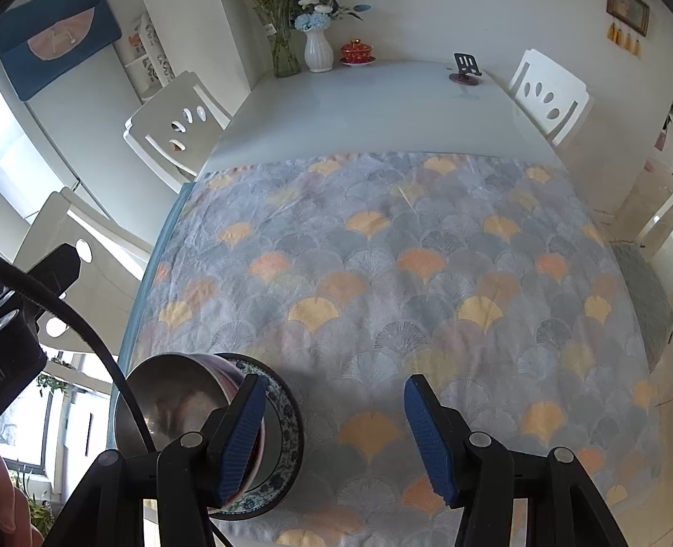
Query: The spot at x=539, y=206 — depth?
Result: About 398 mm from the camera.
Query: Estimate how far the spot at x=584, y=263 lies from the spot at x=437, y=120 in the physical scene.
Result: About 424 mm.
Query: depth from camera for the spot at x=534, y=239
Result: 364 mm, roughly.
Query: Find how much deeper the spot at x=437, y=120 is than the spot at x=445, y=220 in this image.
Result: 178 mm more distance.
Query: Depth estimate for the spot at x=584, y=263, please.
Result: 332 mm.
Query: Tell me the distance between the spot at x=272, y=529 and the spot at x=534, y=239.
Result: About 495 mm, straight-line.
Query: What depth does the camera see the spot at x=272, y=529 at?
Result: 215 mm from the camera.
